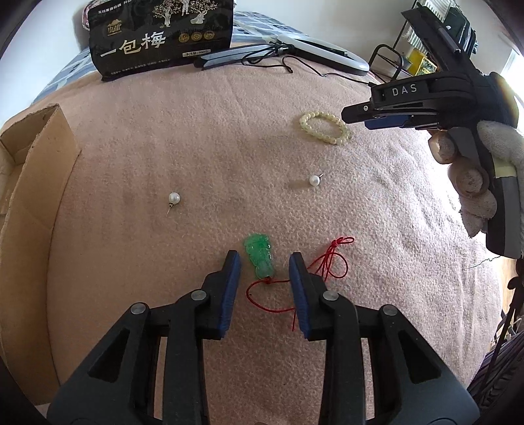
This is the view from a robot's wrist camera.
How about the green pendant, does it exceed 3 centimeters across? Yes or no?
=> no
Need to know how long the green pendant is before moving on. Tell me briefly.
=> 3.0 centimeters, roughly.
